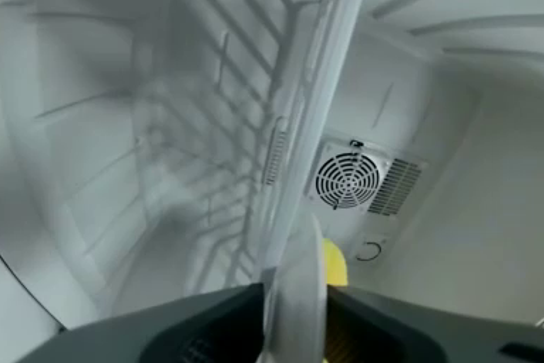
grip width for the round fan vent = 8 cm
